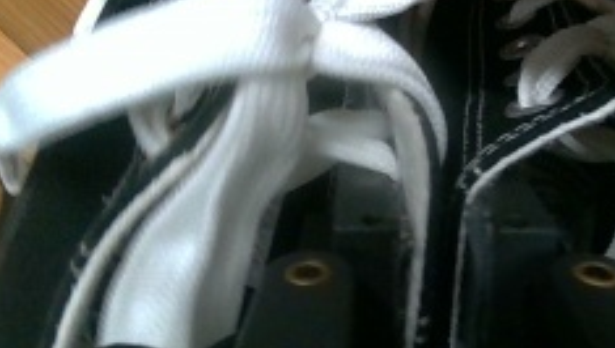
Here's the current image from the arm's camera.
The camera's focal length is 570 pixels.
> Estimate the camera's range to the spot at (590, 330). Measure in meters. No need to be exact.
About 0.06 meters
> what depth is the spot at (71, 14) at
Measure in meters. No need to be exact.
About 0.21 meters
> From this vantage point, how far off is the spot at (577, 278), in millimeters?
About 68 millimeters
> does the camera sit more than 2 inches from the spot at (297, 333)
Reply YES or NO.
YES
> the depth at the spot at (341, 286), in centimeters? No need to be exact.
About 7 centimeters
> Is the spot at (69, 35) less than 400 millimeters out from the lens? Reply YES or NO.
YES
